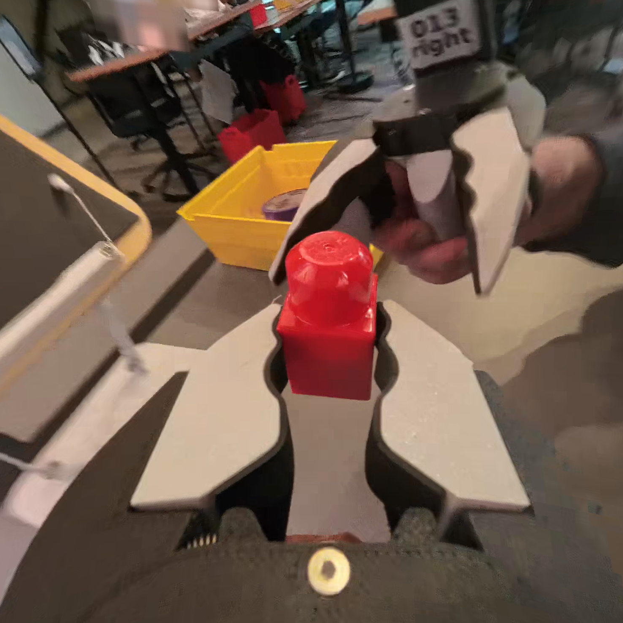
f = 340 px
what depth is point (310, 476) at 0.298 meters.
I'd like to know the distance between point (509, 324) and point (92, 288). 0.401 meters.
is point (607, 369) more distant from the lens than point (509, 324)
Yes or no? No.
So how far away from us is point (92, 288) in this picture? 0.309 meters.
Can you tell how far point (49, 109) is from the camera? 4.985 meters.
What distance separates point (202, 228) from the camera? 0.525 meters.
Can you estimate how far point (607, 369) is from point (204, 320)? 0.468 meters.
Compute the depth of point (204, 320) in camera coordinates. 0.498 meters.
